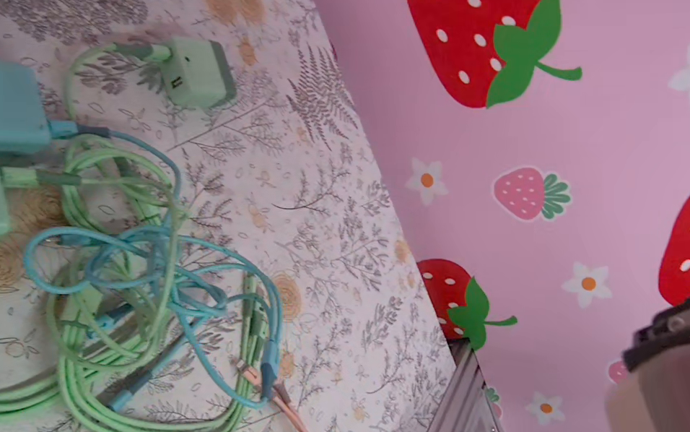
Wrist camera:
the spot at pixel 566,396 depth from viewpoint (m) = 0.670
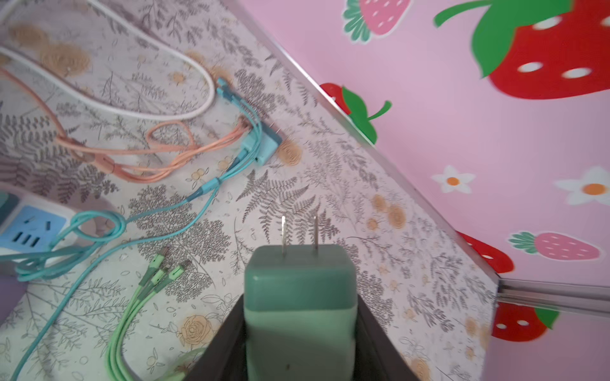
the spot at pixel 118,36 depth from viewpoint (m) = 0.285
